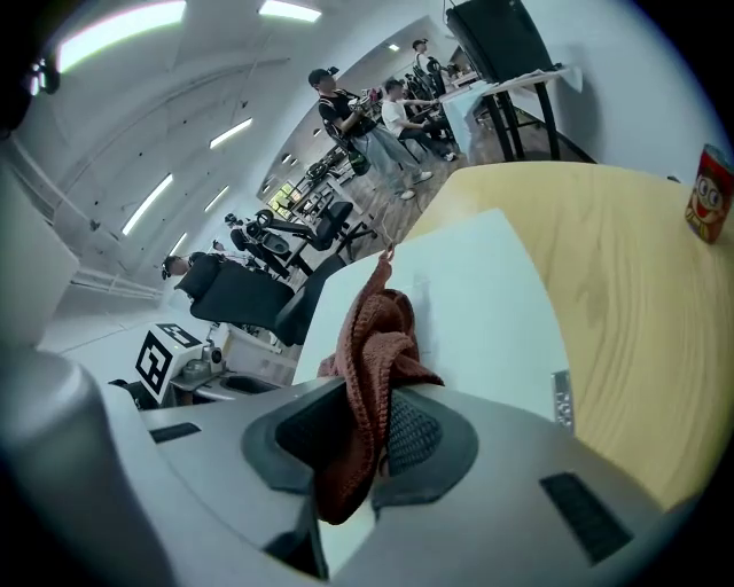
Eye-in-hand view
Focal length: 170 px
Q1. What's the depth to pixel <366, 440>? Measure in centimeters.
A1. 7.4 cm

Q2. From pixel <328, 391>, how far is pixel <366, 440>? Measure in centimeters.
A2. 3.6 cm

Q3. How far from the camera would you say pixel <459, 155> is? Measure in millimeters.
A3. 1689 mm

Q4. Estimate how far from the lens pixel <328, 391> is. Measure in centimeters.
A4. 7.5 cm

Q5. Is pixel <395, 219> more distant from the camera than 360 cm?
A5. no

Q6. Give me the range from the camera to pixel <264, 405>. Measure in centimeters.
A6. 6.0 cm

